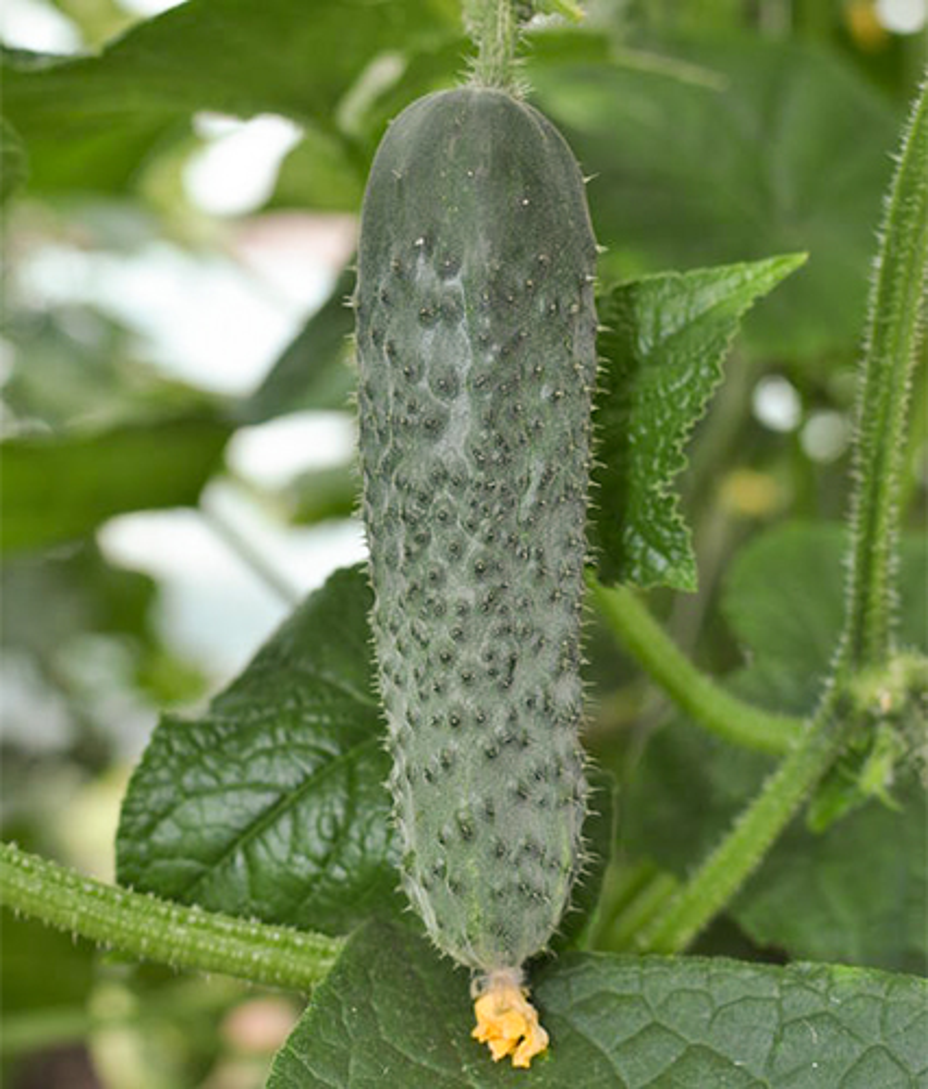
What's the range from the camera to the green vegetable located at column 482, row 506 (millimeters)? 365 millimeters
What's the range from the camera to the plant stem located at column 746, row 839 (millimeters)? 439 millimeters
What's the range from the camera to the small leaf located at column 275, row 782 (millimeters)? 441 millimeters
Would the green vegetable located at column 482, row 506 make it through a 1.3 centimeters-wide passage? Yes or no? no
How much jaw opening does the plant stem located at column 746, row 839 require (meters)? 0.007 meters
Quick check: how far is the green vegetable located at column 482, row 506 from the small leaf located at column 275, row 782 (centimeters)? 9.4 centimeters
